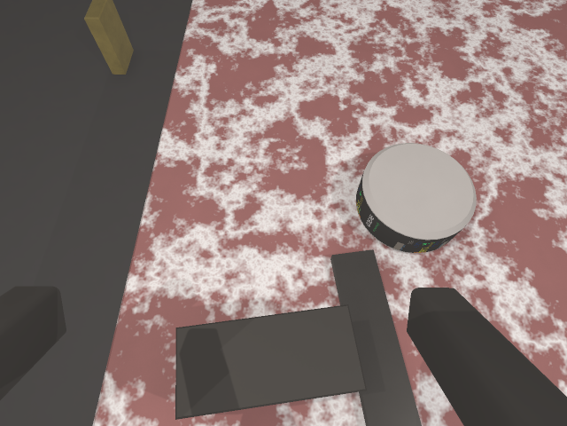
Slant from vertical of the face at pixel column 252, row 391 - 90°
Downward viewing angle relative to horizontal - 62°
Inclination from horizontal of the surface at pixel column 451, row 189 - 0°
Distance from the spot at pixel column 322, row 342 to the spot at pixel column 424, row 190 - 145 millimetres
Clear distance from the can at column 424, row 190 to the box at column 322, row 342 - 76 millimetres
